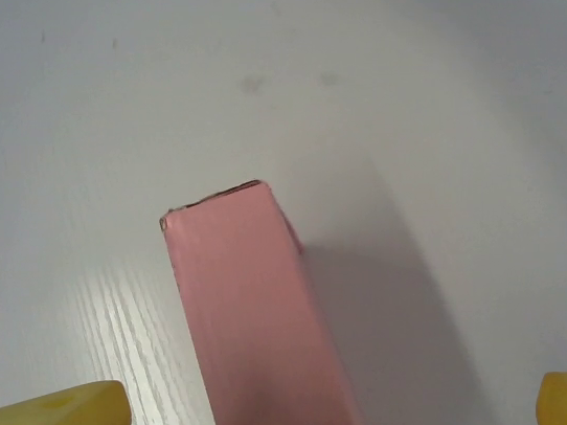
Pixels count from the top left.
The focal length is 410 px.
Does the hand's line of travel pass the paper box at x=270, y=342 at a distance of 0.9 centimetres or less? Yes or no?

No

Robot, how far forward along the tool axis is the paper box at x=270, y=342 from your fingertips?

About 32 millimetres along the axis.

